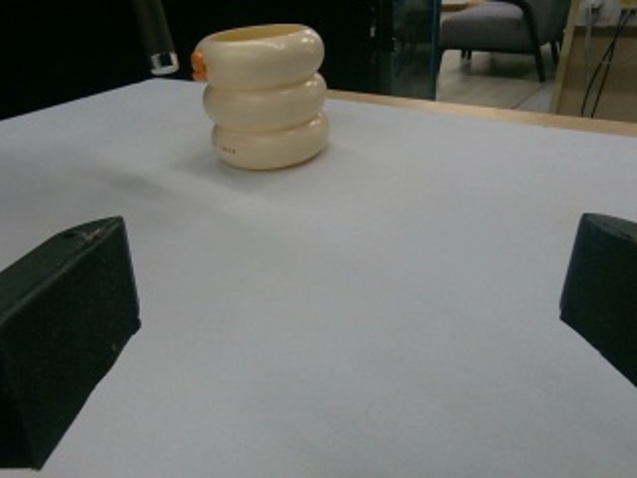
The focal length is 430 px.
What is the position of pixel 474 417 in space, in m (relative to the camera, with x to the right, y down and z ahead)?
(0.056, 0.064, 0.155)

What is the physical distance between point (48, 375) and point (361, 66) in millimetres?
1673

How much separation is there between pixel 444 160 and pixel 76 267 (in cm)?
31.7

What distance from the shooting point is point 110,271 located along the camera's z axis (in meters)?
0.081

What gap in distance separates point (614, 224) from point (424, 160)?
0.277 metres

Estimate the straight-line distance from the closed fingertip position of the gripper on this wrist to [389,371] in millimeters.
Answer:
82

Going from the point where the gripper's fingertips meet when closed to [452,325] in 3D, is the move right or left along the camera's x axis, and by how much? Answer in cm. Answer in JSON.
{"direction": "right", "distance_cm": 5.2}

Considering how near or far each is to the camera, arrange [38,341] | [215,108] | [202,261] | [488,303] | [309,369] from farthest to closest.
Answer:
[215,108], [202,261], [488,303], [309,369], [38,341]

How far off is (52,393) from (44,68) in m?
0.997

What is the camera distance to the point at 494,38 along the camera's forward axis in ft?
9.869

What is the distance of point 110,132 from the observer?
484 mm

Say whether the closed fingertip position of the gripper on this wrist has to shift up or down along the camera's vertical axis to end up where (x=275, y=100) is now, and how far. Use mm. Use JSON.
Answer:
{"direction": "up", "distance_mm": 110}

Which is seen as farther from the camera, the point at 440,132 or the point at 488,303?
the point at 440,132

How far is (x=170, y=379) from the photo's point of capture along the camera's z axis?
182 mm

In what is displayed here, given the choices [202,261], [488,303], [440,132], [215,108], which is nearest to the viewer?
[488,303]

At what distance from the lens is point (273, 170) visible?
0.357 meters

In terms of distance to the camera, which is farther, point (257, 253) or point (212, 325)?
point (257, 253)

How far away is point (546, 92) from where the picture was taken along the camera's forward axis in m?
2.825

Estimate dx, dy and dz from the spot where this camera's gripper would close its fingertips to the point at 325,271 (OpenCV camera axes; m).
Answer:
(-0.005, 0.011, 0.124)

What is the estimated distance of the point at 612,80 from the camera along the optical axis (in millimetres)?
1281

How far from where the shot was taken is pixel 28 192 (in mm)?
360

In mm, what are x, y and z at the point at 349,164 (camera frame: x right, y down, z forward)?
(25, -61, 355)

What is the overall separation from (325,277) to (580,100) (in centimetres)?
146.7

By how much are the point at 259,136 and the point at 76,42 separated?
77.6 cm

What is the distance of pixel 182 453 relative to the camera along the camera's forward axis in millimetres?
154

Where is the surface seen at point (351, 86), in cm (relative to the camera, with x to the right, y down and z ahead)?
(12.2, -56.3, 159.9)

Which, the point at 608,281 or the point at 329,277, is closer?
the point at 608,281
